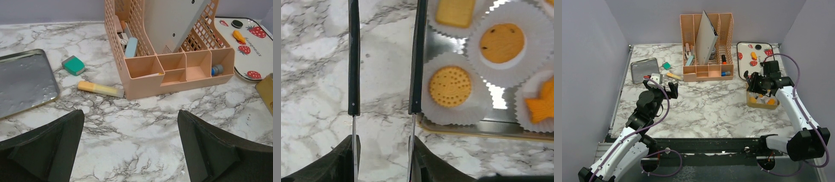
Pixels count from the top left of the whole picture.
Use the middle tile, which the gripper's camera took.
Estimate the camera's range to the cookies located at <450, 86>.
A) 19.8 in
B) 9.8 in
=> B) 9.8 in
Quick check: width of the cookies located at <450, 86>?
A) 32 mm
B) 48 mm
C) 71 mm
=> B) 48 mm
